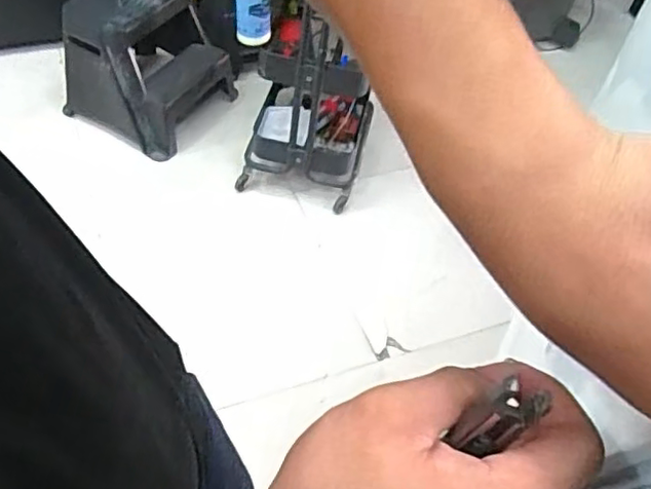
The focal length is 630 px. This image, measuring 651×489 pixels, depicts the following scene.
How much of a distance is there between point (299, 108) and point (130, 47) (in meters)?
0.568

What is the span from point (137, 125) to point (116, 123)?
0.093 metres

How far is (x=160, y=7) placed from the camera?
76.39 inches

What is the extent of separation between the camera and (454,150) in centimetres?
21.6

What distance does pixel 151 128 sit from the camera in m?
2.035

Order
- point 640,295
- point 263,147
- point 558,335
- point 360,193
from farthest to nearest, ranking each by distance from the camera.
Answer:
point 360,193, point 263,147, point 558,335, point 640,295

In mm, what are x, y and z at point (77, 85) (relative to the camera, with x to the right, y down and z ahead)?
(-852, -547, 2046)

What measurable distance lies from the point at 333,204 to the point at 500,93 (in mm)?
1808

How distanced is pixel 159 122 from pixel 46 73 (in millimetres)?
709

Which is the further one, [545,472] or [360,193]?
[360,193]

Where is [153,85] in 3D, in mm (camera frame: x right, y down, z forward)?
(-567, -525, 1987)

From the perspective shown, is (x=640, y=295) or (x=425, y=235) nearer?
(x=640, y=295)

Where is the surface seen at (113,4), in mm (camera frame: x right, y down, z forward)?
(-703, -798, 1969)

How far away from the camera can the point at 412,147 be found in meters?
0.227

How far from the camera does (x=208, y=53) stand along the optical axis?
7.055 feet

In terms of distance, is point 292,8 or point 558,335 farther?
point 292,8

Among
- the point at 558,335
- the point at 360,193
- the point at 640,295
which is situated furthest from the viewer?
the point at 360,193

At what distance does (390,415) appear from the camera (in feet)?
0.773

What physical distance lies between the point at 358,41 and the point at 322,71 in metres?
1.435

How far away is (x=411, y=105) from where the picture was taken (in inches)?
8.61

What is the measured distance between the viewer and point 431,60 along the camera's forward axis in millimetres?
213

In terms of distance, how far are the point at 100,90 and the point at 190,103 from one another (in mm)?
302

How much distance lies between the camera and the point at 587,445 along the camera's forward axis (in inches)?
9.66
